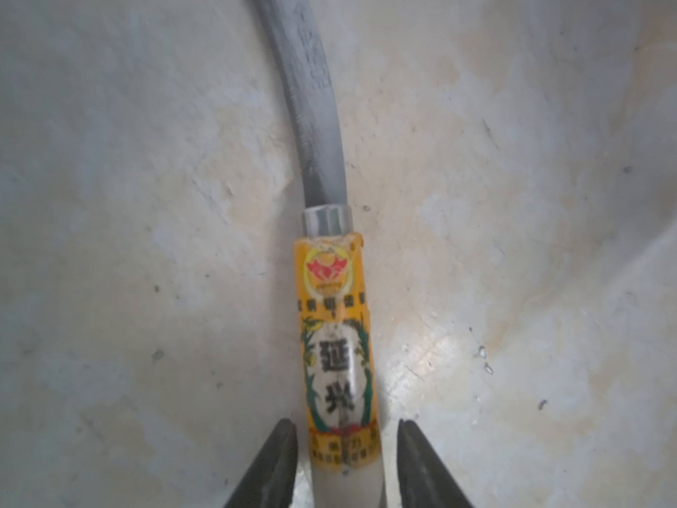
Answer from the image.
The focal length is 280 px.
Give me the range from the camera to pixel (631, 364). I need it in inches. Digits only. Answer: 4.8
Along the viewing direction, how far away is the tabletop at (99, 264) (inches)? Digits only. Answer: 3.2
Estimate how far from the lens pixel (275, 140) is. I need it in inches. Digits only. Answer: 3.6
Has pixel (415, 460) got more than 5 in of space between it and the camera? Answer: No
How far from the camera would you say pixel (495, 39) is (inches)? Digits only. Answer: 4.2
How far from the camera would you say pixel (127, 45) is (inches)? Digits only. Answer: 3.3
